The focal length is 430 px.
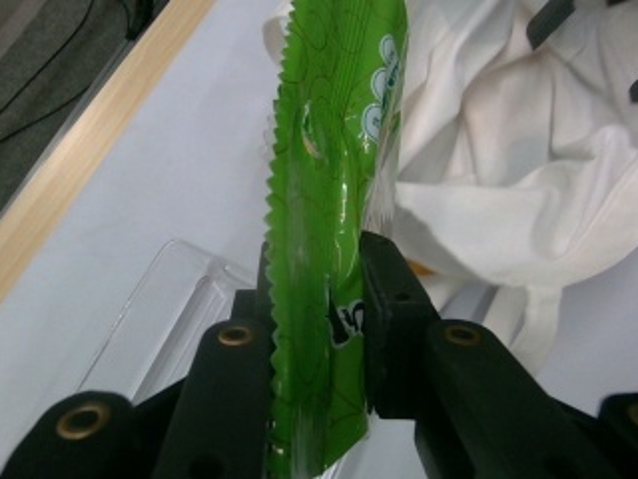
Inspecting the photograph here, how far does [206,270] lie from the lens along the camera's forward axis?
35.4 centimetres

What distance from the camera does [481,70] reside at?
1.202 ft

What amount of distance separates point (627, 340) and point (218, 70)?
0.424 m

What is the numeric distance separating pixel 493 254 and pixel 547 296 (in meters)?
0.058

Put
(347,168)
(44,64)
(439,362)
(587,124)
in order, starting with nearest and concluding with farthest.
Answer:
(439,362) < (347,168) < (587,124) < (44,64)

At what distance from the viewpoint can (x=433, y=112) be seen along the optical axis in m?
0.331

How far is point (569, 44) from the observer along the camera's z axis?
0.388 m

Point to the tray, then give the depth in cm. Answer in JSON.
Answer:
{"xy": [168, 320], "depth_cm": 33.9}

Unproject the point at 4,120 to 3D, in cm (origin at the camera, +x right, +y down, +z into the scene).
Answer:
(-94.2, -35.6, 121.5)

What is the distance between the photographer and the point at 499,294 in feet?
1.120

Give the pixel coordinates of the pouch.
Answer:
[329, 230]

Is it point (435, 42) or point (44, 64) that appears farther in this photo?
point (44, 64)

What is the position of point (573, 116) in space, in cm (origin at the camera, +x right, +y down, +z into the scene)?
(21.0, -10.2, 37.6)

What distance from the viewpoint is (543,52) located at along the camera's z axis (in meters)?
0.405

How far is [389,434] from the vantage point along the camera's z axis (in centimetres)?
31.1

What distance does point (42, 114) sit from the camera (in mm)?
1224

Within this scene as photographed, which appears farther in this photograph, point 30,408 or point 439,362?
point 30,408

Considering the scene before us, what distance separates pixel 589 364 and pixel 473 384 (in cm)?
32.8

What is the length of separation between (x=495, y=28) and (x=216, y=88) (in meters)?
0.253
